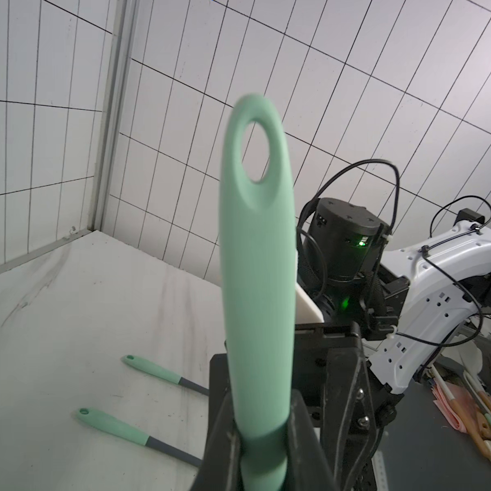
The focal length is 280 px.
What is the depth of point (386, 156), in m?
0.637
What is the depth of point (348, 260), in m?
0.235
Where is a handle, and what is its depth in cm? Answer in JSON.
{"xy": [136, 362], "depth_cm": 48.3}
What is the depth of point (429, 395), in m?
0.733
